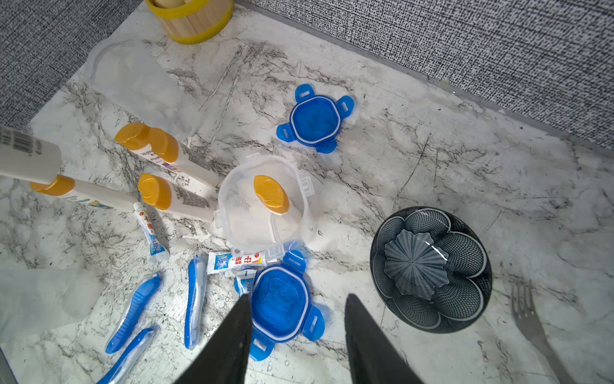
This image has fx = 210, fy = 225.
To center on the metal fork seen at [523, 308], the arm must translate right.
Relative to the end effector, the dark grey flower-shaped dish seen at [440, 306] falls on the right.
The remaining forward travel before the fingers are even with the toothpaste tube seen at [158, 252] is one hundred eighty-three millimetres.
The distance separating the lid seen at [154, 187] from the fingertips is two hundred twelve millimetres.
